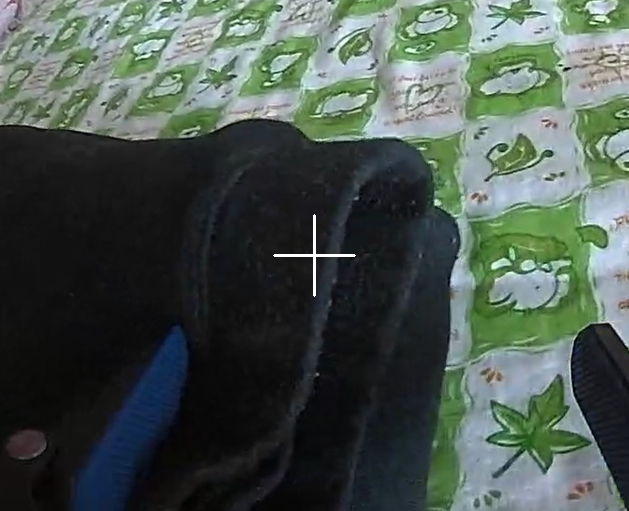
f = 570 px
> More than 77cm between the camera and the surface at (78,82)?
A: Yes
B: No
B: No
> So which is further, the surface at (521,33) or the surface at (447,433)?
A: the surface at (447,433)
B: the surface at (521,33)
B: the surface at (521,33)
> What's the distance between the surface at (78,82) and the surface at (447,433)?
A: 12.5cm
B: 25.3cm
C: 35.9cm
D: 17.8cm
C: 35.9cm
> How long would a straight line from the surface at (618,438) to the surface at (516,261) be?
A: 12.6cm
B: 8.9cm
B: 8.9cm
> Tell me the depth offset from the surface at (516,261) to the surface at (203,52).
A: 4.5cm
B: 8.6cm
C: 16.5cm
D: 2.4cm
C: 16.5cm
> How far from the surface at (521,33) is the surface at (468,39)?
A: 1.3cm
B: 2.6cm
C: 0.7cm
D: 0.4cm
B: 2.6cm
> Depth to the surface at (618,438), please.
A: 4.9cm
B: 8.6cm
B: 8.6cm
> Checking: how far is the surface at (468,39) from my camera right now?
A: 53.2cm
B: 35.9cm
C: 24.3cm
C: 24.3cm
